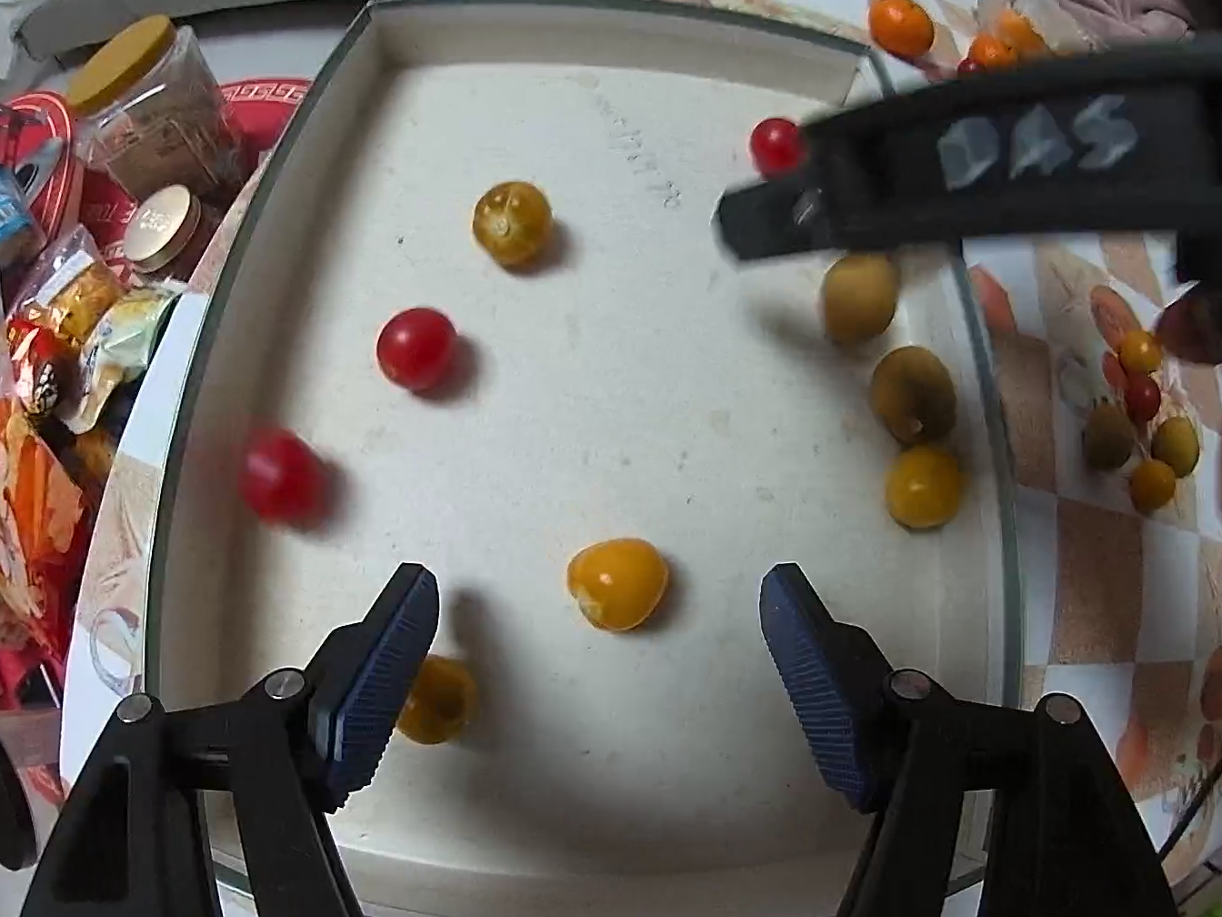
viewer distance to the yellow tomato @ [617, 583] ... 0.12 m.
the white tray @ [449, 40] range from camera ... 0.19 m.
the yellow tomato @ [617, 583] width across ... 0.02 m.
